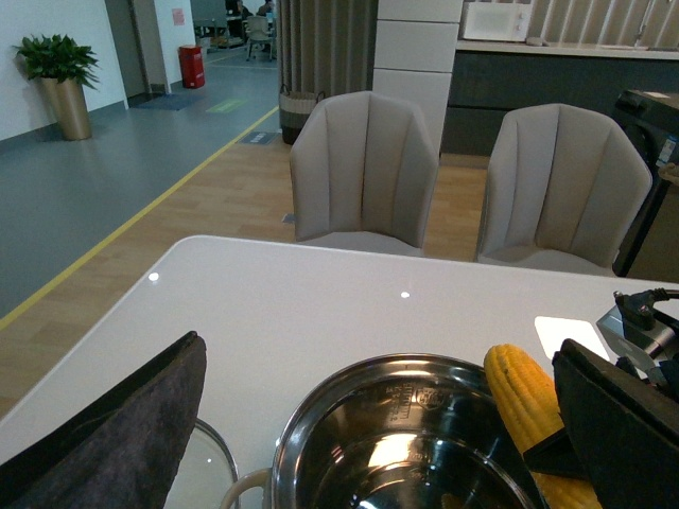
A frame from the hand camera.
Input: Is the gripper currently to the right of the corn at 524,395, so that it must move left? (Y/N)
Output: N
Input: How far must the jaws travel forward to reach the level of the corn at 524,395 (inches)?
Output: Close to 4.9 inches.
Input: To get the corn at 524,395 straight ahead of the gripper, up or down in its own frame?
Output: Move the gripper down.
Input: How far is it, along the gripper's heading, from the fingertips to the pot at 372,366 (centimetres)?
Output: 20.2 centimetres in the pointing direction.
